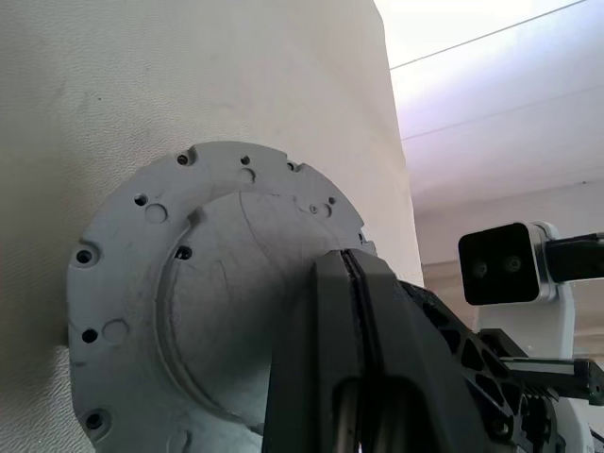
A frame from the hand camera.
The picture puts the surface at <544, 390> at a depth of 4.8 in.
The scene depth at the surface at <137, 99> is 5.2 in.
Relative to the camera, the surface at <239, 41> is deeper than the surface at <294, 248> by 3.9 in.
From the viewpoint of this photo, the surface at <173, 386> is 3.3 in away.
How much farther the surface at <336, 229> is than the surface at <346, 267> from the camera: 1.3 in.
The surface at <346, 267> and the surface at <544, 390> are 3.5 in apart.
